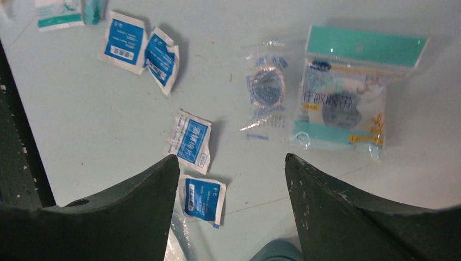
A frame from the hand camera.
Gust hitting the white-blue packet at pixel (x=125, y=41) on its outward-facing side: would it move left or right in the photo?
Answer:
right
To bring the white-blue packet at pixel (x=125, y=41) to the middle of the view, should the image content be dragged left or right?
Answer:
right
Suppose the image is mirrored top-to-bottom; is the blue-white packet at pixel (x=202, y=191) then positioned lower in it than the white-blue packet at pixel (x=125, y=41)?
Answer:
no
